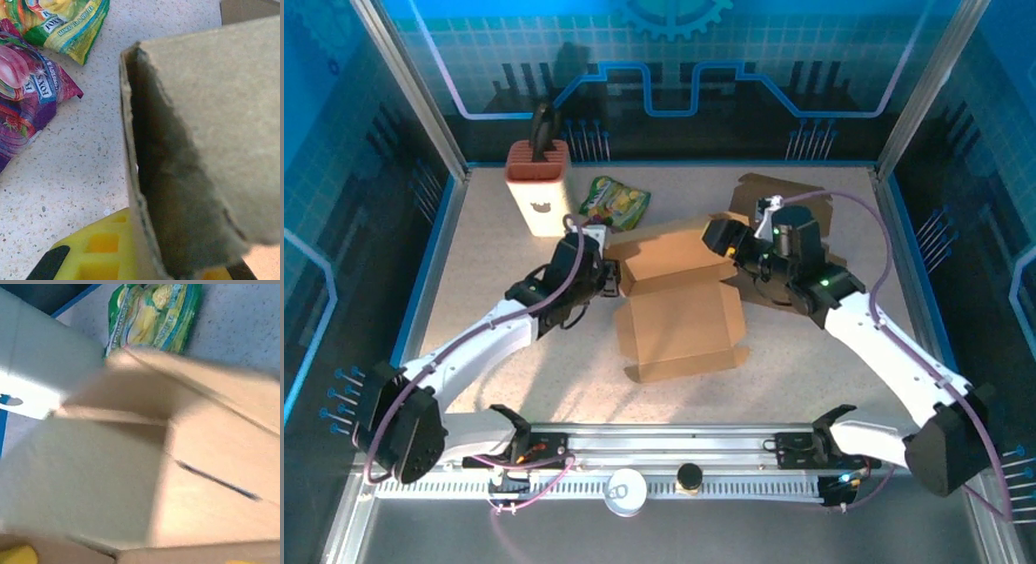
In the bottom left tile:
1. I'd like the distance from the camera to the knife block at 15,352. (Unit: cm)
It's 44.2 cm away.
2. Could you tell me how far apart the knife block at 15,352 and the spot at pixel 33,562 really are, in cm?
About 27.1 cm apart.
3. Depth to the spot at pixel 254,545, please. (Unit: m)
The depth is 0.211 m.
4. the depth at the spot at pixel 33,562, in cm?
Somewhere near 27.1 cm.
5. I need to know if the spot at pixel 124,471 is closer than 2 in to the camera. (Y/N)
N
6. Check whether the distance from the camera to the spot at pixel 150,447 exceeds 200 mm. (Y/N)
N
